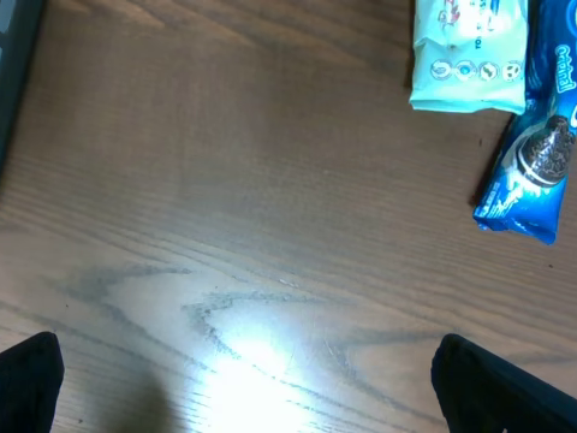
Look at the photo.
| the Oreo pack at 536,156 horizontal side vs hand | right |
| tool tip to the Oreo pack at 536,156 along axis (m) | 0.18 |
